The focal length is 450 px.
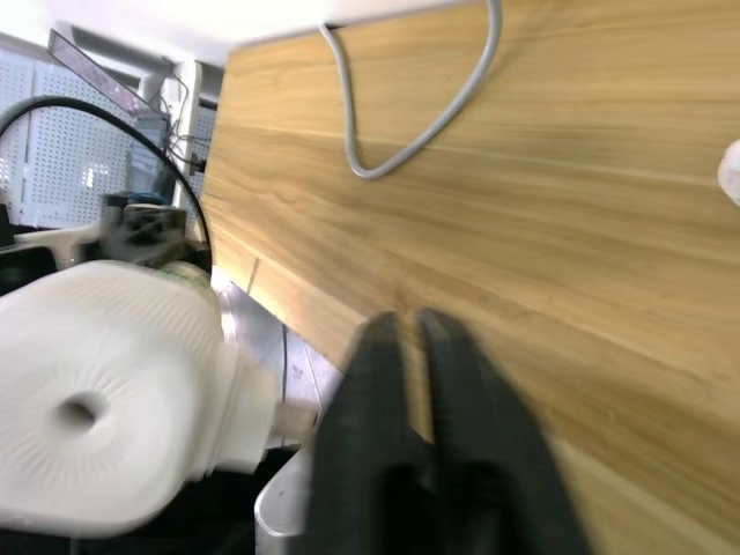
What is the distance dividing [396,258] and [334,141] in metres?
0.144

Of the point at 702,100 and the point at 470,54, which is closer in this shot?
the point at 702,100

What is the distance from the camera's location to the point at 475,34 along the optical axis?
0.308m

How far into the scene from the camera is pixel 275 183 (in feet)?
1.663

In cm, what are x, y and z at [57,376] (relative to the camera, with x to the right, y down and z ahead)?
(-6.7, 2.2, 9.7)

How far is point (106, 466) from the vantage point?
10.0 centimetres

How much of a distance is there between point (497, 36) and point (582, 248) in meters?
0.151

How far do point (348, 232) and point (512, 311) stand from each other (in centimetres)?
17.7

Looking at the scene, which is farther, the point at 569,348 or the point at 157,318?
the point at 569,348

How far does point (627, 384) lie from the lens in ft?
0.718

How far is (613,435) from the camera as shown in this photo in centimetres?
22.2

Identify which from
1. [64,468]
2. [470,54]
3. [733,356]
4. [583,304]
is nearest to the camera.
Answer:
[64,468]

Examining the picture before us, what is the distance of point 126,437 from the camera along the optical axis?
10.0 cm

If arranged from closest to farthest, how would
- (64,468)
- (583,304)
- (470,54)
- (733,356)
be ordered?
(64,468) → (733,356) → (583,304) → (470,54)

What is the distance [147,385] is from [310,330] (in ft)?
1.104

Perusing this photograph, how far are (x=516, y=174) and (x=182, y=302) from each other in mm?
221

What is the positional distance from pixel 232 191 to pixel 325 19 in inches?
10.06

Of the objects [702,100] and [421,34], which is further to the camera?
[421,34]

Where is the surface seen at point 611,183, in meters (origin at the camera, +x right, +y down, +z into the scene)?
(0.127, -0.049, 0.236)

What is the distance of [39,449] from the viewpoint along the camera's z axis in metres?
0.097

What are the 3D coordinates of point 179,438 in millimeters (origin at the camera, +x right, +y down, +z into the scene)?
(-43, 37, 103)

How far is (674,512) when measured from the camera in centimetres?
19.8

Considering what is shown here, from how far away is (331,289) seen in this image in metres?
0.416
